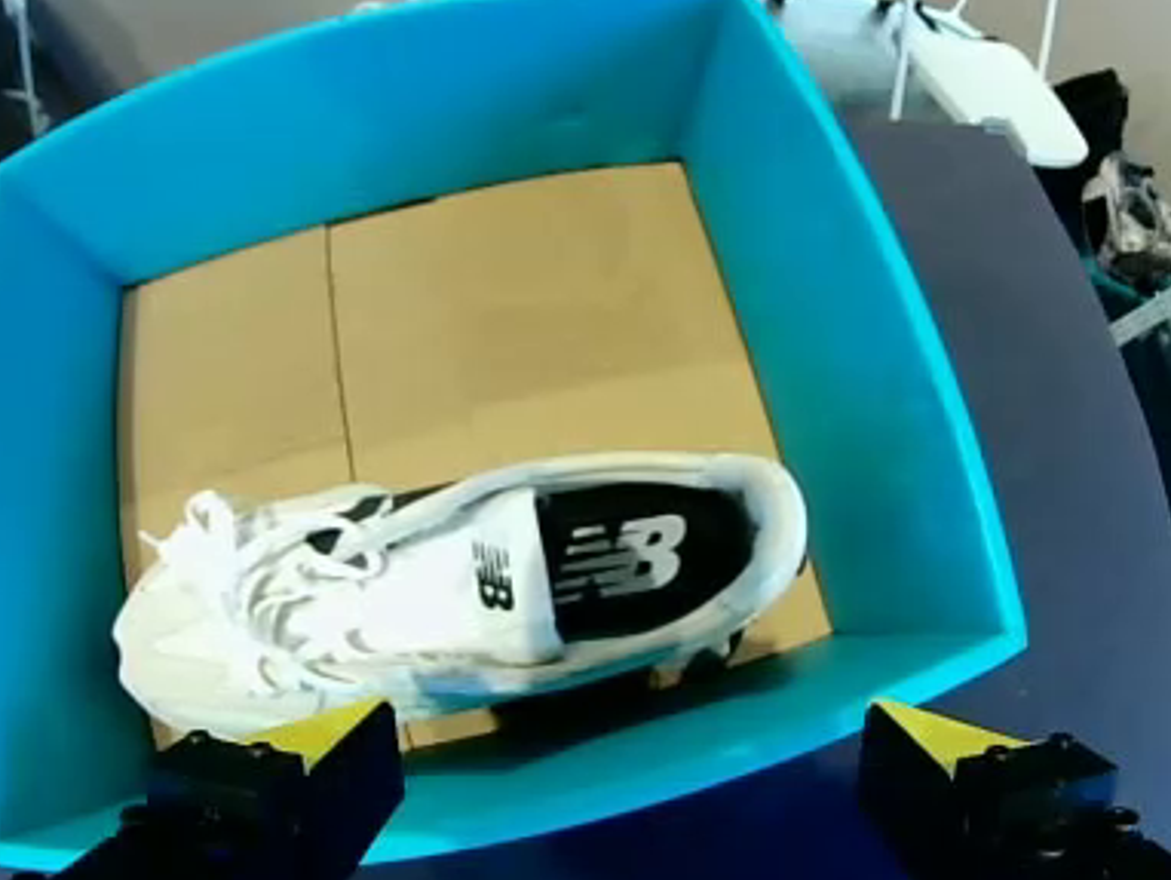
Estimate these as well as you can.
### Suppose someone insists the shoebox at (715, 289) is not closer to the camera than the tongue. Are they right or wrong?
right

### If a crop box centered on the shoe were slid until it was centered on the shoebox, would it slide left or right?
right

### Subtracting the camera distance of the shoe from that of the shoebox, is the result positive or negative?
positive

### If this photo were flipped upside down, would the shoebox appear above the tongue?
no

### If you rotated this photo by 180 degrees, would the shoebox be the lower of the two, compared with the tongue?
yes

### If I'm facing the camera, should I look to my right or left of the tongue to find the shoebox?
left

